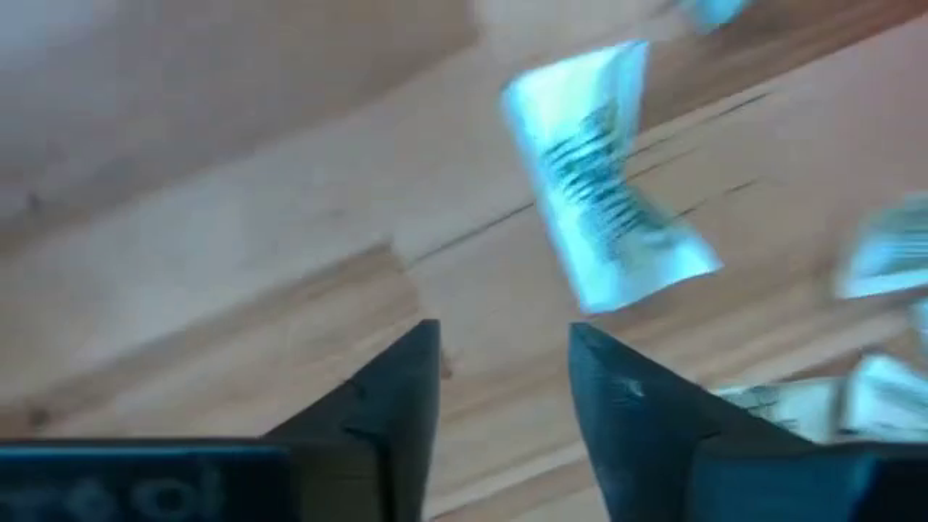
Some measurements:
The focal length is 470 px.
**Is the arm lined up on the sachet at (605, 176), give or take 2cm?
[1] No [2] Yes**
[1] No

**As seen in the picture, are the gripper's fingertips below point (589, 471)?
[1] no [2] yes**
[1] no

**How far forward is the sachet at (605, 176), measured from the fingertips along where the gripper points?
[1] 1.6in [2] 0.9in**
[2] 0.9in

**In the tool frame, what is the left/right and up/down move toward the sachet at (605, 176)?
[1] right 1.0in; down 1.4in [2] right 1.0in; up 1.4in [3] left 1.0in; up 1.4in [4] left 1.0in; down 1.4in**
[2] right 1.0in; up 1.4in

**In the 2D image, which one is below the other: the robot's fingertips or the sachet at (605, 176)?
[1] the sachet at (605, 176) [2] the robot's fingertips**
[2] the robot's fingertips

